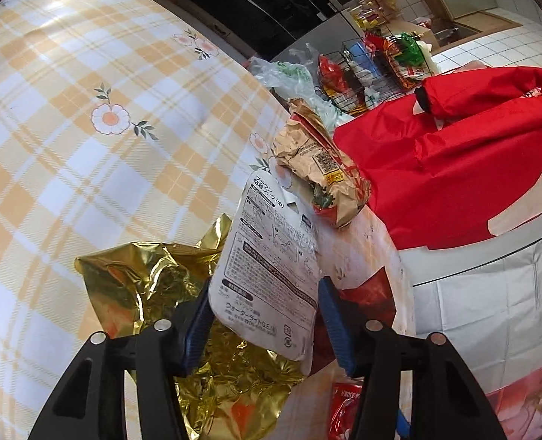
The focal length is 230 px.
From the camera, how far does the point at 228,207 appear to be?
179 mm

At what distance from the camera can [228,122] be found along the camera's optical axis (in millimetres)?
212

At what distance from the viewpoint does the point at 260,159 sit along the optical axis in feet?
0.756

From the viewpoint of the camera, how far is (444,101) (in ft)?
1.112

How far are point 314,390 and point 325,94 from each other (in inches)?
44.75

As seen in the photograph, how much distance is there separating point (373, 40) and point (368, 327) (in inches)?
48.41

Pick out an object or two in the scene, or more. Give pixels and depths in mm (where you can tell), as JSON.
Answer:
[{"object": "crumpled brown bag", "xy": [317, 167], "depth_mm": 210}, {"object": "gold wrapper", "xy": [164, 295], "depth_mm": 103}, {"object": "white packet", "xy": [269, 268]}, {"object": "worktop", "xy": [62, 122]}, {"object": "red cloth", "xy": [456, 152], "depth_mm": 298}]

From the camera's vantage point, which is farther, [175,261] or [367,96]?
[367,96]

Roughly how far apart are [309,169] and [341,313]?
0.152 metres

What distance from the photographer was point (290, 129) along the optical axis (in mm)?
214

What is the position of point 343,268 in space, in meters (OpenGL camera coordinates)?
(0.096, -0.063, -0.289)

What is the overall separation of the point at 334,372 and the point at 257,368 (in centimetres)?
15.3

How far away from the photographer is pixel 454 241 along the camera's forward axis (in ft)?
1.380

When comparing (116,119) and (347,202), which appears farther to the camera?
(347,202)

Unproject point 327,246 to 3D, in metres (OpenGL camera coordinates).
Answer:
(0.069, -0.032, -0.274)

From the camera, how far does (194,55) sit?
206 mm

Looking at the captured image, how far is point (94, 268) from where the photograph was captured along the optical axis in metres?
0.083

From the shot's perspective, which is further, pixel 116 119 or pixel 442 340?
pixel 116 119
